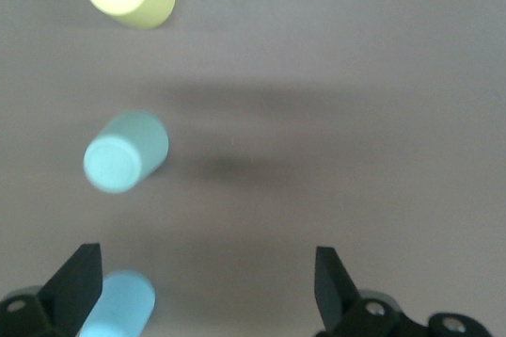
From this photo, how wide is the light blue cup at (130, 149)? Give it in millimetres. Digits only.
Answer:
62
